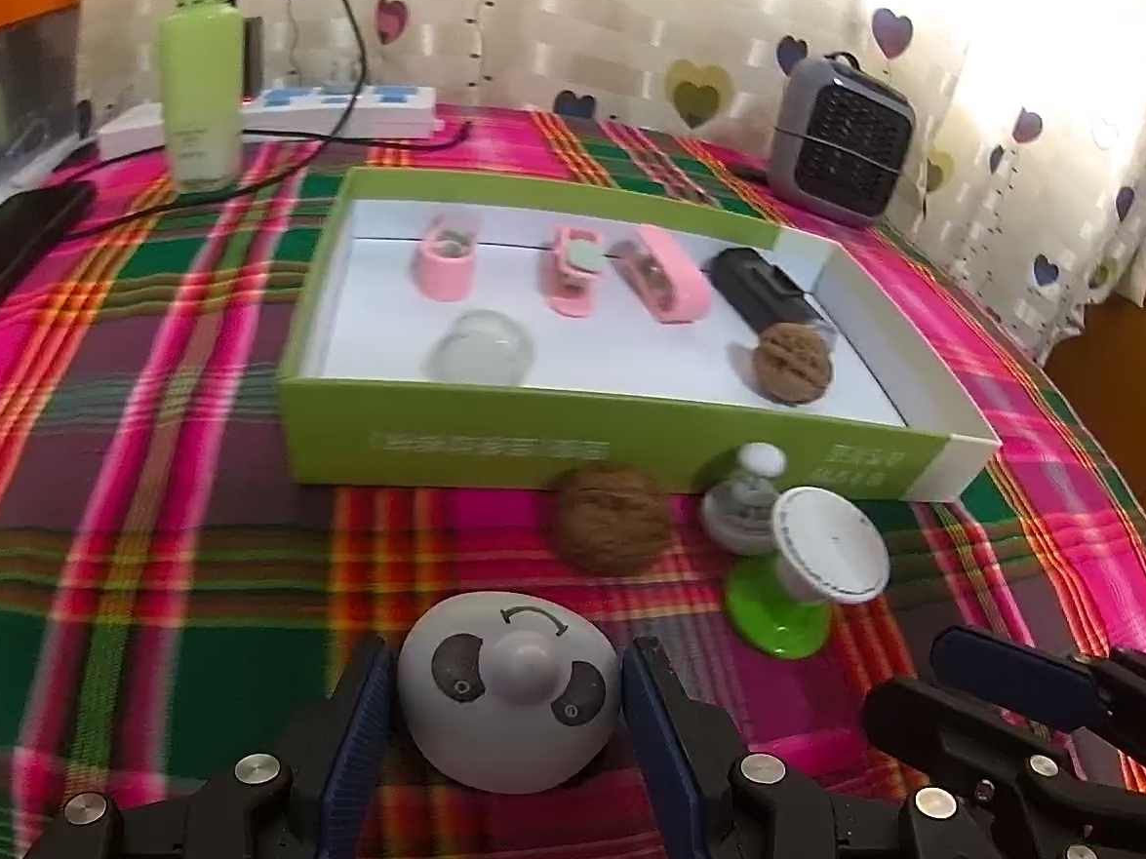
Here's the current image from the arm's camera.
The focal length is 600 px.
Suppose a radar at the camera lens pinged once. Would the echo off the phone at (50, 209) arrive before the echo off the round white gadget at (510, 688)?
no
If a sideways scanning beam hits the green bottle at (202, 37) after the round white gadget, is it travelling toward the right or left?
left
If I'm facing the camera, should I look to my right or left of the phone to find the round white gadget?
left
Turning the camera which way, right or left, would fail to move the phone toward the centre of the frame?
right
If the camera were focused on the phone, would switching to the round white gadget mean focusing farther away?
no
